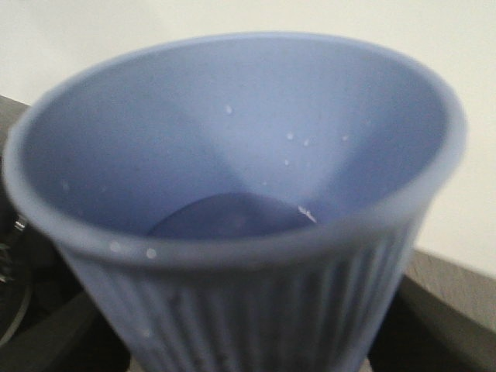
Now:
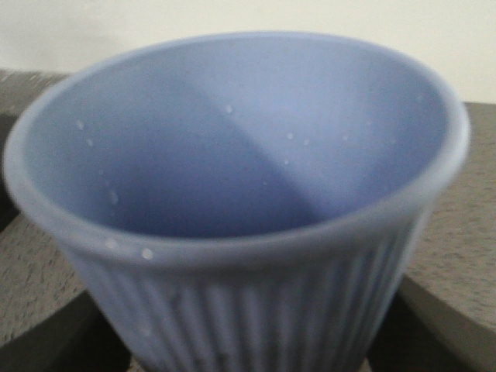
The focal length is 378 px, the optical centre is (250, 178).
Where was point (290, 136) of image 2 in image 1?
moved
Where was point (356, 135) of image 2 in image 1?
moved
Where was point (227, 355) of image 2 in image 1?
moved
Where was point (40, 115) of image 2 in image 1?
moved
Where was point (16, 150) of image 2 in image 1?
moved
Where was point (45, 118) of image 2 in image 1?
moved
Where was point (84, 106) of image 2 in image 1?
moved
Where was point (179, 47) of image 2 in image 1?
moved
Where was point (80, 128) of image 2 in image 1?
moved
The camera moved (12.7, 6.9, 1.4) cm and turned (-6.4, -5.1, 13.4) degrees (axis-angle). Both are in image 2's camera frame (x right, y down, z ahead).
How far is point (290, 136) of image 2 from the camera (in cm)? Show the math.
Match in image 1: it moved, so can't triangulate
Estimated depth ≈ 11.3 cm
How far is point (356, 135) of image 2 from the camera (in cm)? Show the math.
Match in image 1: it moved, so can't triangulate
Estimated depth ≈ 9.8 cm
